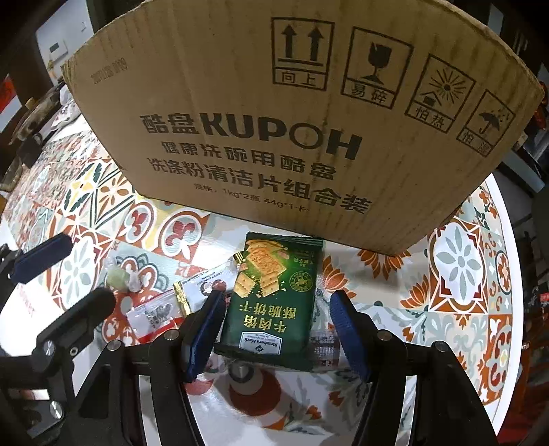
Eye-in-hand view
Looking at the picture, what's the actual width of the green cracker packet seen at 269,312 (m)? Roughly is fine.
0.05 m

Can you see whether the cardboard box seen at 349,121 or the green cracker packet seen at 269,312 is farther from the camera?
the green cracker packet

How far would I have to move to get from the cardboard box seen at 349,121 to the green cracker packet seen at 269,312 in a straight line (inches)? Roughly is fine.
4 in

